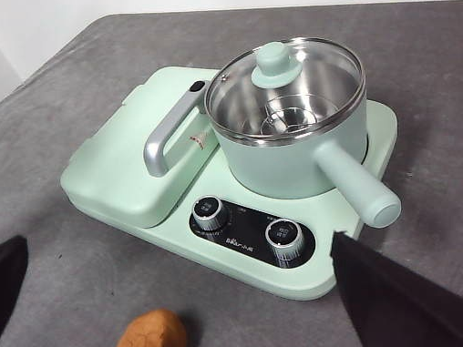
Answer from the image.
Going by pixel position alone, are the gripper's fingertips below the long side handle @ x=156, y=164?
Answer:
yes
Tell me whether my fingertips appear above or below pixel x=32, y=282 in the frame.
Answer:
above
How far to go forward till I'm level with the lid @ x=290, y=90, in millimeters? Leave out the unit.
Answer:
307
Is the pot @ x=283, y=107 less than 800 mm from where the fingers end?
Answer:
yes
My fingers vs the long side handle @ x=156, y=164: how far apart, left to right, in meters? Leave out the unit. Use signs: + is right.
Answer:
-0.025
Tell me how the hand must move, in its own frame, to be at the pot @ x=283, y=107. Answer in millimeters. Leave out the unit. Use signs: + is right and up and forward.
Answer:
(110, -43, 313)
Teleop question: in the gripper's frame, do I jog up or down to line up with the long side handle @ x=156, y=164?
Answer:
down
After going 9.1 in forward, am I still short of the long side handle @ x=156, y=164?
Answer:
yes
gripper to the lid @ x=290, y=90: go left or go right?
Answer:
right
